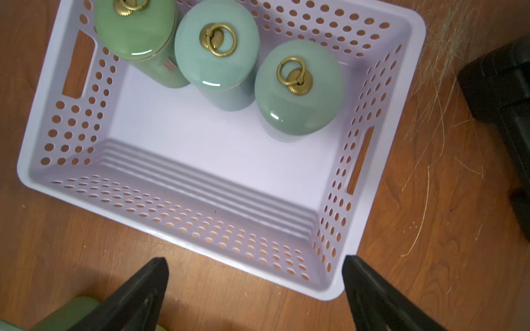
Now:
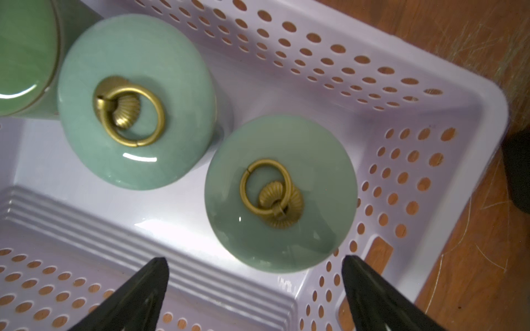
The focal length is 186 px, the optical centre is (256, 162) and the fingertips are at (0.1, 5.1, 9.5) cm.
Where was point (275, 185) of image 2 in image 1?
[296, 71]
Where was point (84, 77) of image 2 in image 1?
[195, 26]
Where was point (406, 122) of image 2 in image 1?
[377, 57]
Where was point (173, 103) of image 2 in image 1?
[239, 34]
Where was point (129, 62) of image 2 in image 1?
[217, 16]
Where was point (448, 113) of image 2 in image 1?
[396, 38]
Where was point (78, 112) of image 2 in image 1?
[190, 45]
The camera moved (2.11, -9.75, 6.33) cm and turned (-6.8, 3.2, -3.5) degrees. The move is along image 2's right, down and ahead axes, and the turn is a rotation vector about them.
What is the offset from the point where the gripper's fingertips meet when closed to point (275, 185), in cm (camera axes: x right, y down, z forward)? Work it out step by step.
Same point in image 1: (296, 71)
Lens distortion: small, but non-square pixels can throw off triangulation
Depth by eye ~ 8.4 cm
Right of the camera = (x - centre x) * depth / focal length = (275 - 256) * 8.4 / 186 = 0.9 cm
Down from the camera = (y - centre y) * depth / focal length = (185 - 162) * 8.4 / 186 = 1.0 cm
From the fingertips = (right, down, depth) - fingertips = (0.9, 1.0, 8.4) - (0.1, 5.1, 9.5) = (0.8, -4.1, -1.1) cm
Would the fingertips close on that exact spot? no
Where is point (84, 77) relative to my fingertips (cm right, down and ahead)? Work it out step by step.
Same point in image 1: (195, 26)
Lens distortion: small
Corrected for the turn = (195, 26) rotated by (6.8, -3.2, 3.5) degrees = (186, -19)
Shift in x = 186 - 84 = 102 px
Pixels from centre = 186 - 256 = -70 px
Depth = (focal length * move right - pixels from centre * move ahead) / shift = (186 * 2.11 - (-70) * 6.33) / 102 = (392.46 - (-443.1)) / 102 = 835.56 / 102 = 8.2 cm
Right of the camera ~ -7.6 cm
Down from the camera ~ -3.5 cm
From the fingertips = (right, down, depth) - fingertips = (-7.6, -3.5, 8.2) - (0.1, 5.1, 9.5) = (-7.7, -8.6, -1.3) cm
Would the fingertips close on that exact spot? no
